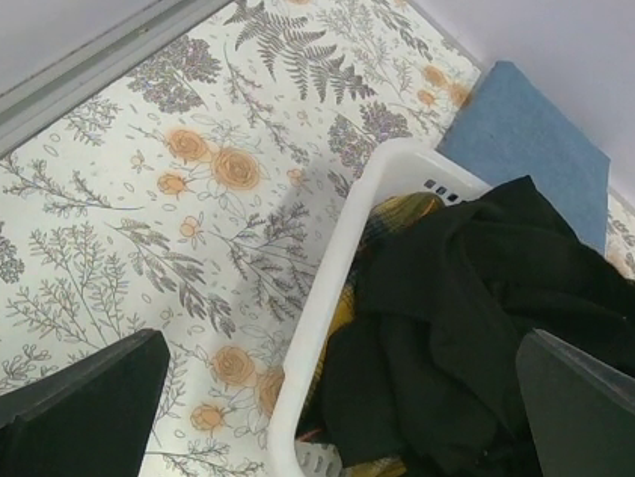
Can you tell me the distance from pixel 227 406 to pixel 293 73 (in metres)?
0.31

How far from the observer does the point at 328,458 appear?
392 mm

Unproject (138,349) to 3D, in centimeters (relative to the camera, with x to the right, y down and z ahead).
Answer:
(-4.0, 2.5, 13.3)

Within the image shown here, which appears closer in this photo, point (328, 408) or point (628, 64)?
point (328, 408)

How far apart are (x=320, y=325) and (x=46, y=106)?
269mm

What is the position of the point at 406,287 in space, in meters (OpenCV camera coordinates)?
(0.049, 0.027, 0.318)

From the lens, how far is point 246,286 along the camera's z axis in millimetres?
430

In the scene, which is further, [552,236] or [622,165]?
[622,165]

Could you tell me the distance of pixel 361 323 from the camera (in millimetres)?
334

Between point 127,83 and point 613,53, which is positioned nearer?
point 127,83

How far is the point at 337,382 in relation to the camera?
0.33 metres

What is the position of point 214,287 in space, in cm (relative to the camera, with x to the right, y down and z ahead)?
(-7.2, 3.5, 41.9)

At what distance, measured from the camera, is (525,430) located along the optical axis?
30.4 cm

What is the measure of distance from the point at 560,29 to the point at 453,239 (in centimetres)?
44.2

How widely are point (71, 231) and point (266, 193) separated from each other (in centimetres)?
14.8

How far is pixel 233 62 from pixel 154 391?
427mm

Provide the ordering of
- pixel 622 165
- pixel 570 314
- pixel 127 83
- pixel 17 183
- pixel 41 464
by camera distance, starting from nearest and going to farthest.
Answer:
pixel 41 464
pixel 570 314
pixel 17 183
pixel 127 83
pixel 622 165

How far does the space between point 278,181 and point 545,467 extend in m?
0.38

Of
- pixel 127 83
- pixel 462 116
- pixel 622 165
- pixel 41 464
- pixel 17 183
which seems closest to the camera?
pixel 41 464

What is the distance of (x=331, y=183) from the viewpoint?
0.51 metres

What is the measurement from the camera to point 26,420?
0.292 feet

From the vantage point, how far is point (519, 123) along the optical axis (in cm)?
63.4

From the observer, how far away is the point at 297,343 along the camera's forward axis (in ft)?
1.02
